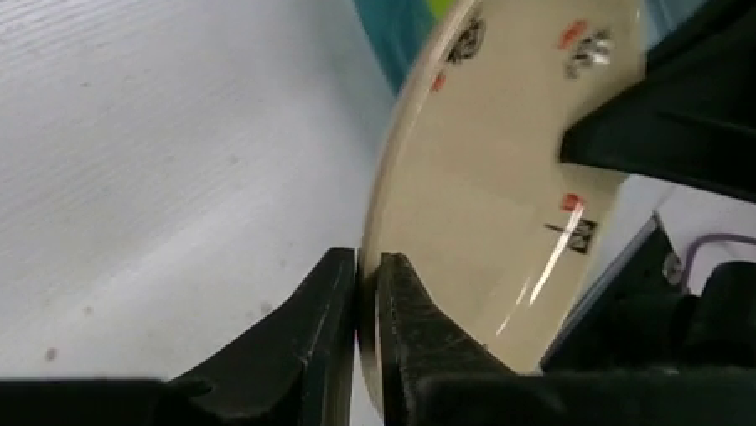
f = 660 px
<question>Looking at this photo, what's the depth of the marked cream plate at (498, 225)? Report lengths in centimetres.</question>
<answer>21.9 centimeters</answer>
<question>Operator question: is the marked cream plate to the gripper's left in this view?</question>
<answer>no</answer>
